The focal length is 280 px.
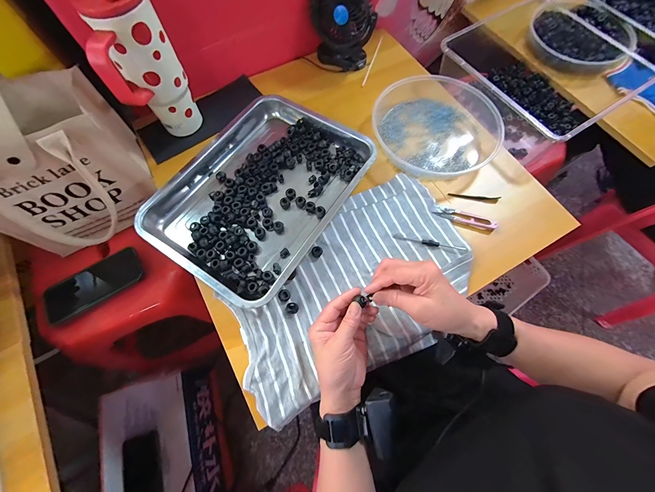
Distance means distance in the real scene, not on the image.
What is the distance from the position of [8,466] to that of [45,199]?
0.37 metres

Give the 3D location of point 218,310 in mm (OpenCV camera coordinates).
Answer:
(-163, 96, 422)

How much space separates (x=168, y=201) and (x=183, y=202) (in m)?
0.03

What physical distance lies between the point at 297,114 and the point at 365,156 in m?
0.16

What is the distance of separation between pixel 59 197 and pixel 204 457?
2.102ft

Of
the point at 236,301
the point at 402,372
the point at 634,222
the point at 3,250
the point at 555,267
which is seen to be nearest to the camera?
the point at 236,301

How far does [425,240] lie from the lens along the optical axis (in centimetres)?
45.2

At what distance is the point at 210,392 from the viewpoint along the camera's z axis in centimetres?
80.9

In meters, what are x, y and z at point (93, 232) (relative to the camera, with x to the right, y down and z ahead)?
(-0.428, -0.024, 0.515)

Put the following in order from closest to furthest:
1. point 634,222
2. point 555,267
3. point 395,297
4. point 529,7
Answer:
point 395,297 < point 529,7 < point 634,222 < point 555,267

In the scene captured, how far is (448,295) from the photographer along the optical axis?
32.0 cm

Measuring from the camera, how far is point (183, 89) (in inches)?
18.63

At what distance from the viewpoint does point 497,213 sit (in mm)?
480

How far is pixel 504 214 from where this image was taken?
1.582 ft

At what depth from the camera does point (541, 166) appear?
25.38 inches

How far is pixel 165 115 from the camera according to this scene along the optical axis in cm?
49.4

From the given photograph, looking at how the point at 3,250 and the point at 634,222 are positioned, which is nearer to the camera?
the point at 3,250

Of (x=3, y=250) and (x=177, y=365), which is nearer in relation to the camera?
(x=3, y=250)

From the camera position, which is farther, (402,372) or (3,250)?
(3,250)

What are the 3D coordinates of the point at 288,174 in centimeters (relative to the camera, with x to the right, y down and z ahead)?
(-7.0, -12.7, 50.3)

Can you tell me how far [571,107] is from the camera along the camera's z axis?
644 millimetres

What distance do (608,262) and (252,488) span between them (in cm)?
139.3

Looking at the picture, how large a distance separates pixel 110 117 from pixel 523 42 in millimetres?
901
